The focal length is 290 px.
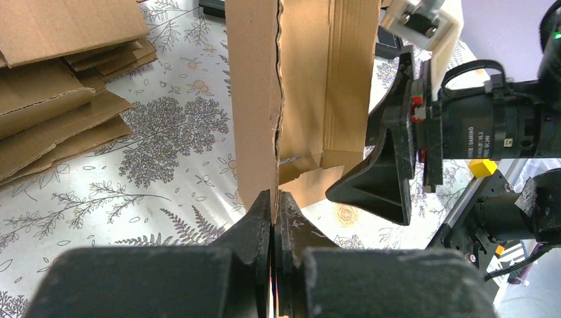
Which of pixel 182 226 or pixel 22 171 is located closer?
pixel 22 171

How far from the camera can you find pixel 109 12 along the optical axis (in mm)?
195

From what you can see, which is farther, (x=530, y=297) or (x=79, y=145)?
(x=530, y=297)

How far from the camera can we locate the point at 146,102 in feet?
0.918

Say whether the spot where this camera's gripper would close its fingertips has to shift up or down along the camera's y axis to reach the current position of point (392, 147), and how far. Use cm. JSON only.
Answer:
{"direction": "up", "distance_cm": 2.9}

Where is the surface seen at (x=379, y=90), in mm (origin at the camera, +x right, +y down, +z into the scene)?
(147, -108, 427)

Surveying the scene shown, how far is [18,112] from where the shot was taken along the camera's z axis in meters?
0.164

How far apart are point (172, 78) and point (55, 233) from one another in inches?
6.91

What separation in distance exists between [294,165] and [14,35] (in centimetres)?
23.5

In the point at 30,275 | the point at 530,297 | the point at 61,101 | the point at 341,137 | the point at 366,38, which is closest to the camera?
the point at 61,101

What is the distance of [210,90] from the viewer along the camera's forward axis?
12.29 inches

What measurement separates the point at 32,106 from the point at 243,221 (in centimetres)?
15.8

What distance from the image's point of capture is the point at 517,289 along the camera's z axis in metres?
0.415

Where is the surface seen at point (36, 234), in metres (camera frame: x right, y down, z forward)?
(-0.188, 0.055, 0.216)

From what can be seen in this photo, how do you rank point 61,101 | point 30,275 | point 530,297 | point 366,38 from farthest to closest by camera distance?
point 530,297, point 366,38, point 30,275, point 61,101

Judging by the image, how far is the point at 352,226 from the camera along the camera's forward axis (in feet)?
1.099

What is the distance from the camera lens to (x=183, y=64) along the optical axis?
0.308 metres

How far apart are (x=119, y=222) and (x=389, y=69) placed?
0.423 m

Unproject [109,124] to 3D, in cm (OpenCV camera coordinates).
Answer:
(-14.1, -3.1, 23.1)

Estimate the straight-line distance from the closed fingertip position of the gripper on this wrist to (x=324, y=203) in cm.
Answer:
18.9

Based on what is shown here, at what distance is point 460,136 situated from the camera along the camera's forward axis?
20.8 cm

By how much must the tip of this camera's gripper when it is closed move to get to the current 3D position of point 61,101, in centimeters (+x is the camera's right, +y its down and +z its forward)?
(-13.9, -5.8, 3.2)

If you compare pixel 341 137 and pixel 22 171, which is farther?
pixel 341 137

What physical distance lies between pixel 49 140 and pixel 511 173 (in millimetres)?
644

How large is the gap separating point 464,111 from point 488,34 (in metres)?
0.497

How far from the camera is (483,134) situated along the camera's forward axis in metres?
0.200

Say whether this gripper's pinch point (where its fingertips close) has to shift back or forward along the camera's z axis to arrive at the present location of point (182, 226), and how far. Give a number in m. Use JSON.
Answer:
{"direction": "forward", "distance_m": 0.110}
